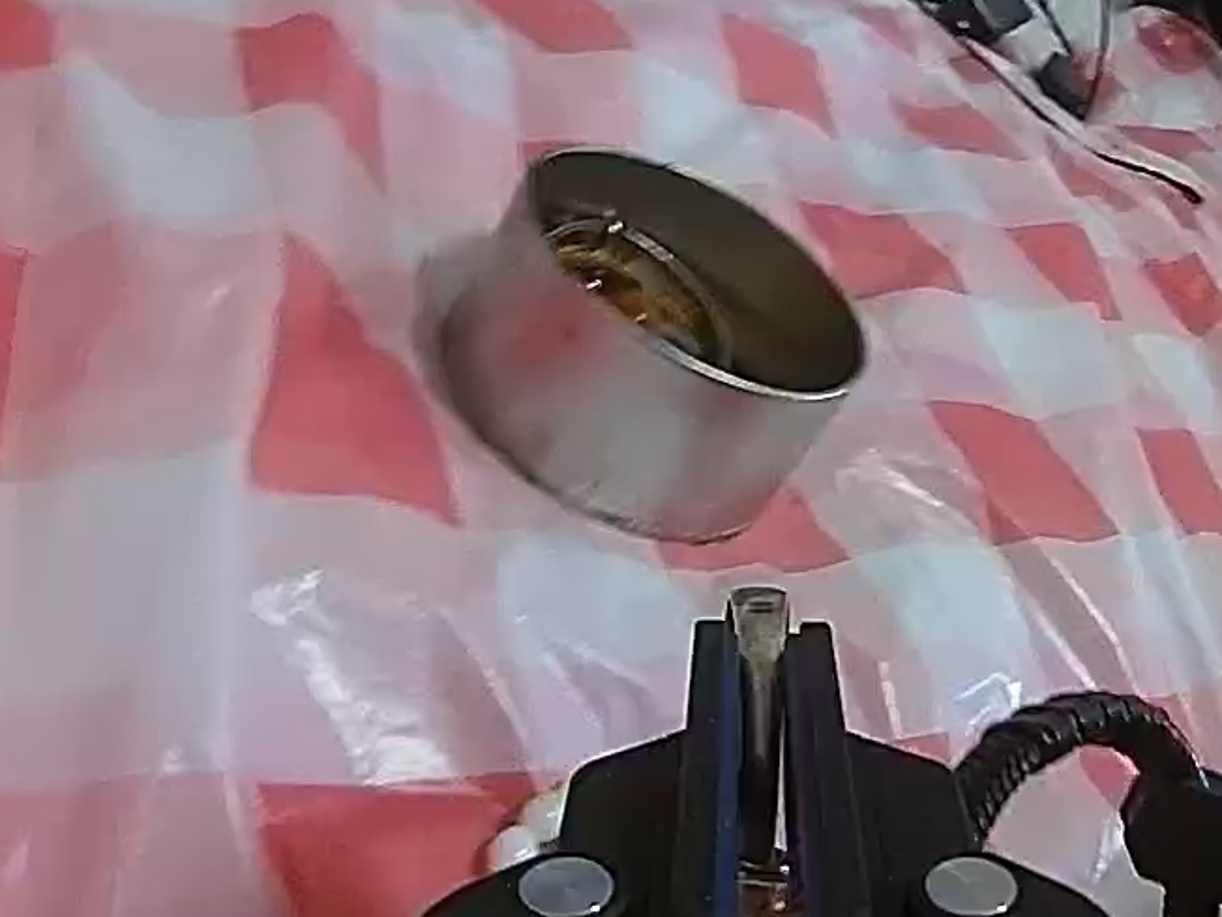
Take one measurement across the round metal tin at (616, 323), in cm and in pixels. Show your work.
Real span ~ 9.1 cm
Endpoints: (497, 225), (795, 469)
Apparent span = sqrt((795 - 497)**2 + (469 - 225)**2) = 385 px
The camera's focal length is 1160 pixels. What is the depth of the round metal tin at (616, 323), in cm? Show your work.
Depth = focal length * real span / apparent span = 1160 * 9.1 / 385 = 27.4 cm
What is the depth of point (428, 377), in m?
0.264
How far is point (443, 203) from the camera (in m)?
0.311
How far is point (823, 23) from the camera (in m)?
0.550
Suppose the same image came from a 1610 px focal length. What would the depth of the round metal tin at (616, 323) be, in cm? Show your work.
Depth = focal length * real span / apparent span = 1610 * 9.1 / 385 = 38.1 cm
